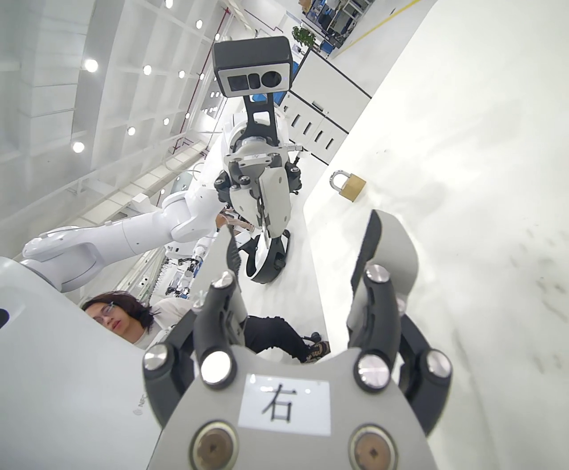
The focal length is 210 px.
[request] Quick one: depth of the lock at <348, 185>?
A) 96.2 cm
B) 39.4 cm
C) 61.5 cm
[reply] B
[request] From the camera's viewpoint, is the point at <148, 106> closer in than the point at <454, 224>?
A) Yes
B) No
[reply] B
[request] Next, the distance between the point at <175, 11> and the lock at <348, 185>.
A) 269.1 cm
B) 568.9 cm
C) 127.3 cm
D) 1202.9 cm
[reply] B
